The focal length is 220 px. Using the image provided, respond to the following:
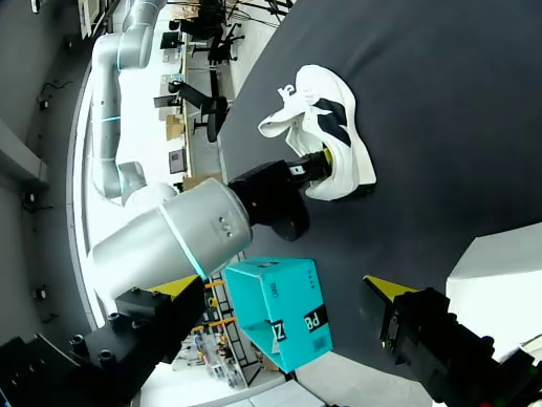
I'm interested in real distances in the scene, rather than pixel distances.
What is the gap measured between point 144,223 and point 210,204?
7.5 centimetres

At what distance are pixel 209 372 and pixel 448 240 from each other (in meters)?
3.88

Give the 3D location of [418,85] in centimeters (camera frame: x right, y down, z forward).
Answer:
(21.9, -17.6, 24.2)

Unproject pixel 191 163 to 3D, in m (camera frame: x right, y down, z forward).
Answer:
(-1.085, -0.539, 2.837)

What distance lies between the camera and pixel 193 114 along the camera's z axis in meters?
2.92

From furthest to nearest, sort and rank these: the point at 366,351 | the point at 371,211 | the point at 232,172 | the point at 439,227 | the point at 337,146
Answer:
the point at 232,172 > the point at 366,351 > the point at 371,211 > the point at 337,146 > the point at 439,227

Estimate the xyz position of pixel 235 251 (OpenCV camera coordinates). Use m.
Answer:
(-0.040, 0.054, 0.244)

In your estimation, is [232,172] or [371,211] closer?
[371,211]

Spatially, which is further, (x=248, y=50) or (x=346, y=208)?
(x=248, y=50)

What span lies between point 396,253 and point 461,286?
216 millimetres

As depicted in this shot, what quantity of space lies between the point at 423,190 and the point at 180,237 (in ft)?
1.08

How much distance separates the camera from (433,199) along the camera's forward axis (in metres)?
0.26

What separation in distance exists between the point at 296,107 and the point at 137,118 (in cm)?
377.0

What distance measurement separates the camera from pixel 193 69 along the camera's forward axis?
11.892 feet

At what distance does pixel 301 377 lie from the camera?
2.45 metres

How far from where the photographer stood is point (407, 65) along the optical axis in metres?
0.25

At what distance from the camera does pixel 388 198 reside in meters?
0.34

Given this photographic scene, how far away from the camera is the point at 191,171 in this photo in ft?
9.30

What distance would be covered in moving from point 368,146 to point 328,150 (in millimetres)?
84

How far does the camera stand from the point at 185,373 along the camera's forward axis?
101.75 inches

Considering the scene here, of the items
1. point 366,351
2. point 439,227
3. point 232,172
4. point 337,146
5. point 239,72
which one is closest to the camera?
point 439,227

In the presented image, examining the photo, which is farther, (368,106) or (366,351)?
(366,351)

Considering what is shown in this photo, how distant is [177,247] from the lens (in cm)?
20.3
